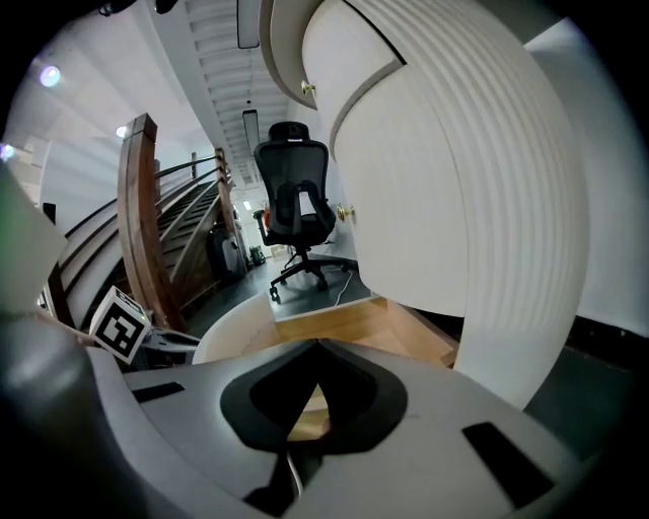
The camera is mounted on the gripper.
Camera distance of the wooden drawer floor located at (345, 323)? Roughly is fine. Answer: It's about 13 inches away.
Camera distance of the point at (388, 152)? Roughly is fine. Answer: It's about 4 inches away.
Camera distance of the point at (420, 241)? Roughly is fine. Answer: It's about 5 inches away.
